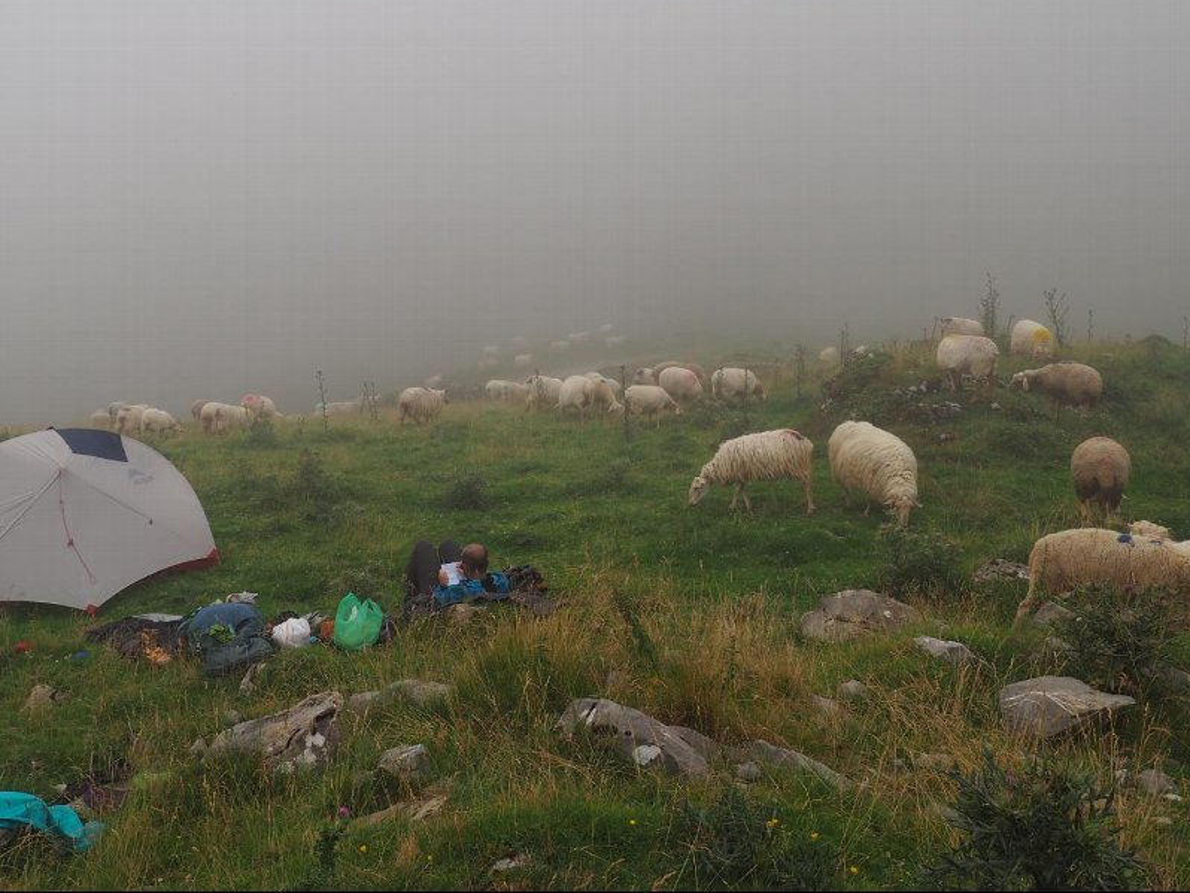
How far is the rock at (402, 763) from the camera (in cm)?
472.3
